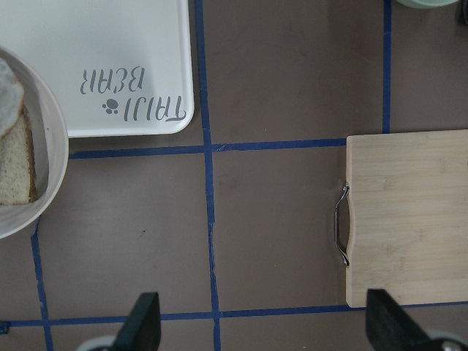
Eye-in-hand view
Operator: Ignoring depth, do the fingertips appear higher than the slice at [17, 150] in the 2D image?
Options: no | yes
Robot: no
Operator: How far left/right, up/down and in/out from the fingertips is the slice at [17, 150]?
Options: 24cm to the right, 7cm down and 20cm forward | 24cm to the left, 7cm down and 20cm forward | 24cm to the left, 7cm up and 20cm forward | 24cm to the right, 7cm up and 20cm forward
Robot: 24cm to the left, 7cm up and 20cm forward
